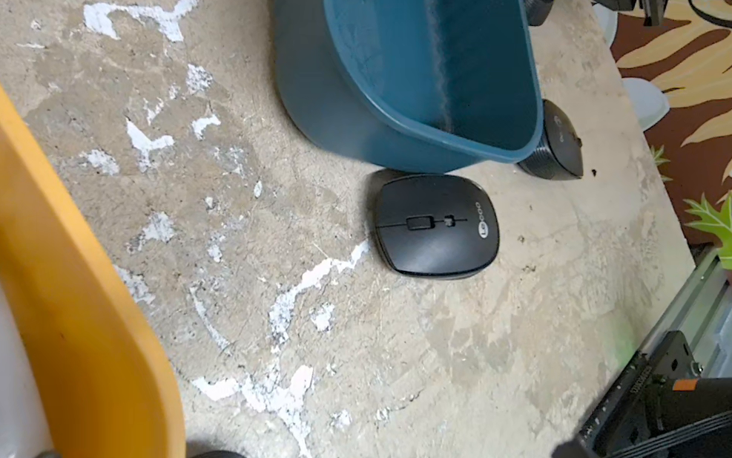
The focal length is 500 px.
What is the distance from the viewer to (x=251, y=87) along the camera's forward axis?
0.26 metres

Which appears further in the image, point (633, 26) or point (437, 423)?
point (633, 26)

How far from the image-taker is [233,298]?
0.23m

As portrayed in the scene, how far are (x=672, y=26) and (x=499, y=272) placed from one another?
0.46 metres

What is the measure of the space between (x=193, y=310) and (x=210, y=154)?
0.229ft

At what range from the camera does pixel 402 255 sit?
0.28 meters

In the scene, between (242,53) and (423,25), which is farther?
(423,25)

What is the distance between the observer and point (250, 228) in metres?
0.24

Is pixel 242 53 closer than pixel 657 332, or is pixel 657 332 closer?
pixel 242 53

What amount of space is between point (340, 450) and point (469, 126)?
204 mm

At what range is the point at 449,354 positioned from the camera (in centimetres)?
31.3

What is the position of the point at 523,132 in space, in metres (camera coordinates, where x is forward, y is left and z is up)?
(0.301, -0.091, 0.054)

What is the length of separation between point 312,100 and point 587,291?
309 mm

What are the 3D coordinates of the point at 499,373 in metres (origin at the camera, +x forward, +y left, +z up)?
(0.339, -0.084, -0.086)

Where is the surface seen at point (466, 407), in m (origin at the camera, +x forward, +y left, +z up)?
(0.313, -0.058, -0.099)

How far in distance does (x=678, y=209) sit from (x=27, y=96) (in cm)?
72.9

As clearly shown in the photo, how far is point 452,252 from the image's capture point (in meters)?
0.29

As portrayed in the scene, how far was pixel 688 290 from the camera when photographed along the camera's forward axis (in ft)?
1.90

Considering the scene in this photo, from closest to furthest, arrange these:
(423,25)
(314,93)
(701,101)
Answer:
(314,93) → (423,25) → (701,101)

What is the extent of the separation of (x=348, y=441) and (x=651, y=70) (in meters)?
0.61

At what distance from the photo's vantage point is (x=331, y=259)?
0.878 feet

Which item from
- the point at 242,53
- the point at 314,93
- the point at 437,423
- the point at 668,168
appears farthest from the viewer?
the point at 668,168

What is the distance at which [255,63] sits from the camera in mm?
262
